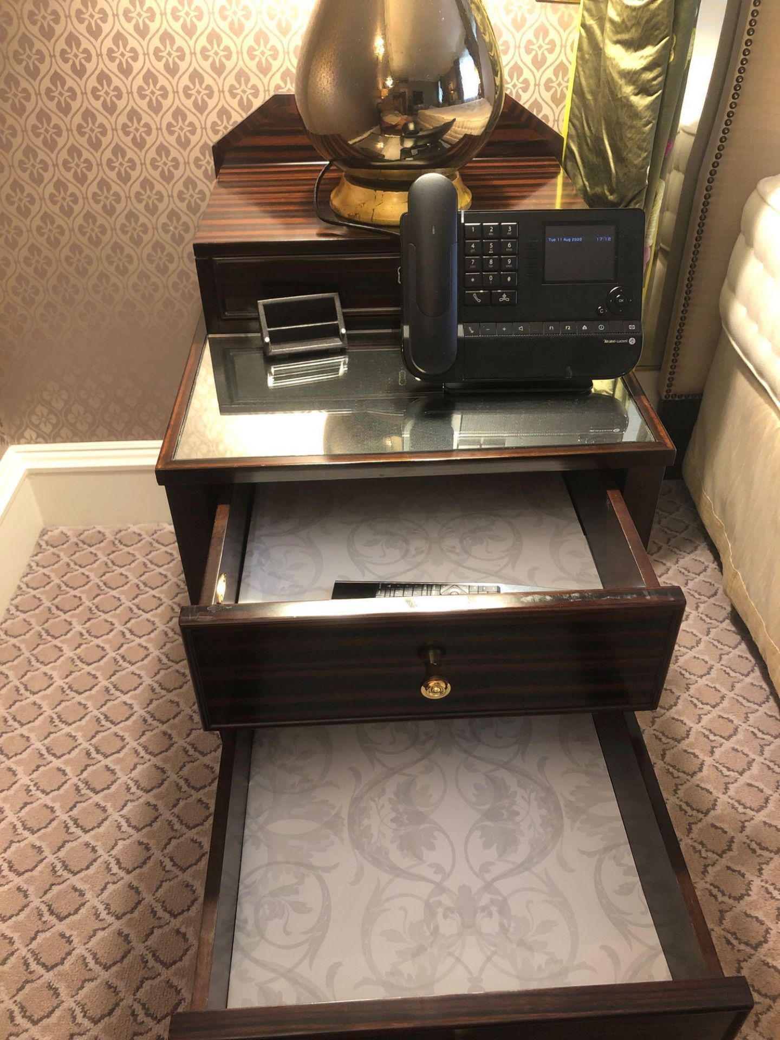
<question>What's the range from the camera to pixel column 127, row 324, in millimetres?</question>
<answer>approximately 1700 mm</answer>
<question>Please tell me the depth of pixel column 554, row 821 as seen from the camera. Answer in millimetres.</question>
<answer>approximately 1184 mm</answer>
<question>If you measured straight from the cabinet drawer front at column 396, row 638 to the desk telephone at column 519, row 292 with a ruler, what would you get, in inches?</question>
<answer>approximately 15 in</answer>
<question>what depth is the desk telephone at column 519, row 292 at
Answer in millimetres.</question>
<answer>approximately 1205 mm</answer>
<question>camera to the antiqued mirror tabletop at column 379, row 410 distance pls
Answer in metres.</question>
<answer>approximately 1.23 m</answer>
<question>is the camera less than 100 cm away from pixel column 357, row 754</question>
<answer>no</answer>
